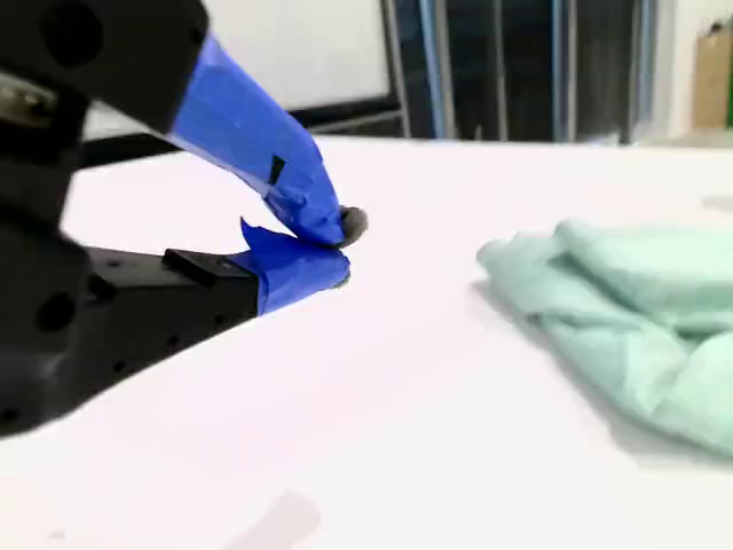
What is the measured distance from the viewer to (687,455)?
0.13 meters

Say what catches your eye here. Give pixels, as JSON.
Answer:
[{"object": "shirt", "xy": [630, 332]}]

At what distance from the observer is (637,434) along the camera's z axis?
140 mm
